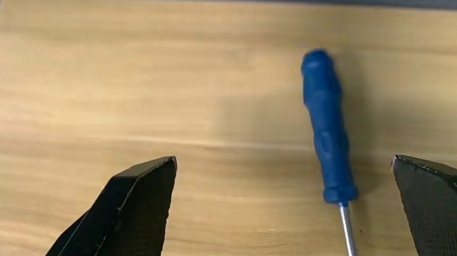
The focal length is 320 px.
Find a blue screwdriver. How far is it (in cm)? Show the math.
Pixel: (321, 89)
Edges: (323, 192), (356, 187)
Size in pixels = sqrt((356 - 323)^2 + (192 - 187)^2) = 33 px
Actual size: about 1.7 cm
Depth = focal length * actual size / size in pixels = 320 * 1.7 / 33 = 16.5 cm
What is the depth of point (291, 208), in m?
0.175
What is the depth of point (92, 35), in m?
0.218
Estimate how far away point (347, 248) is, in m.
0.162
